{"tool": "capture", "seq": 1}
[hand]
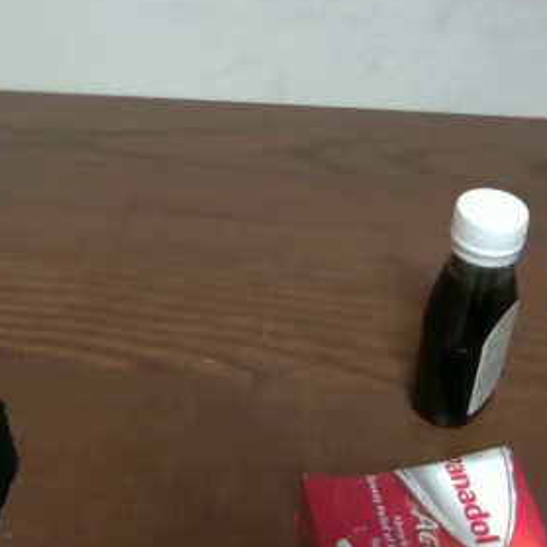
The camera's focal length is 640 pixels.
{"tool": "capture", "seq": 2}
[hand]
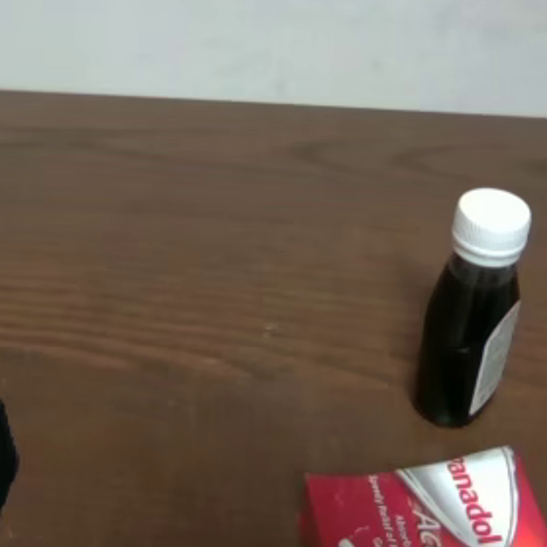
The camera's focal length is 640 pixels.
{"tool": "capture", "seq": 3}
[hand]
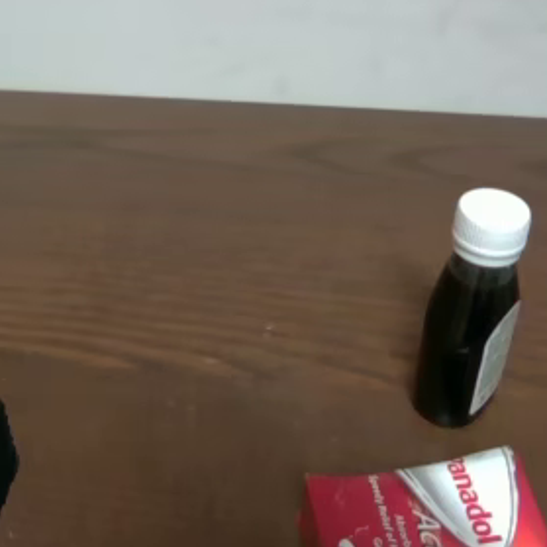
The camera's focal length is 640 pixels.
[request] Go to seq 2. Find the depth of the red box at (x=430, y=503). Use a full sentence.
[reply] The red box at (x=430, y=503) sits 229 mm from the camera.
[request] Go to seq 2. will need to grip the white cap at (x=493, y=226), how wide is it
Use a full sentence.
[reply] The breadth of the white cap at (x=493, y=226) is about 29 mm.
